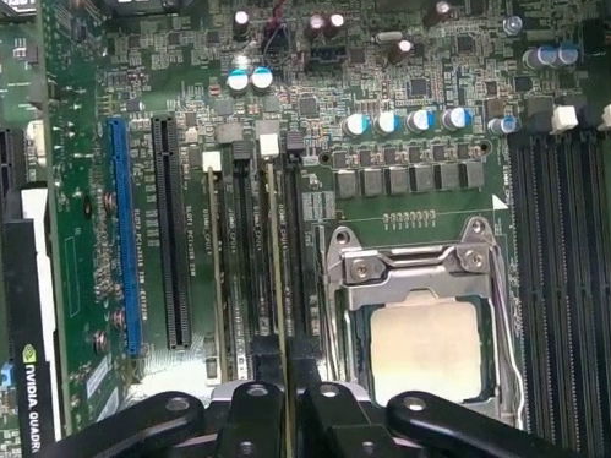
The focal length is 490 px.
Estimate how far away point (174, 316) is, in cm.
19.1
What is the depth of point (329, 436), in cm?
9.2
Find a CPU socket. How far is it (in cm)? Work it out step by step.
Position in the image: (425, 336)
Edge pixels: (325, 332), (510, 319)
Span in pixels = √((510 - 325)² + (332 - 319)²) = 185 px
True span ≈ 7.4 cm
Depth = focal length · true span / span in pixels = 490 · 7.4 / 185 = 19.6 cm
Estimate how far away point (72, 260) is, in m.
0.133
